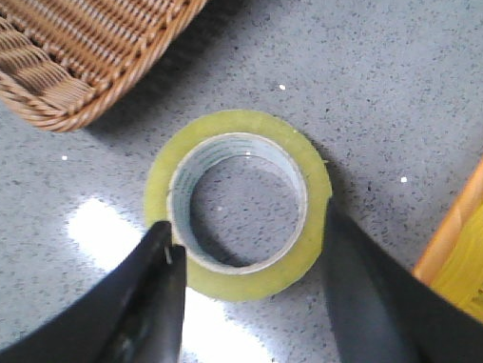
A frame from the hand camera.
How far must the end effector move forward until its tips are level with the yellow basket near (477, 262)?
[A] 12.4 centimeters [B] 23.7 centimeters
A
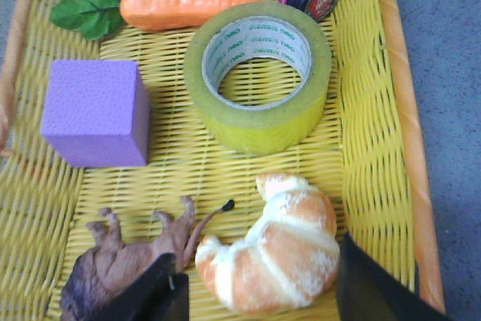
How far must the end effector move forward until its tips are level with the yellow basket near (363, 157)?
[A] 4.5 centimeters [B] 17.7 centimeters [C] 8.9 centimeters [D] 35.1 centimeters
B
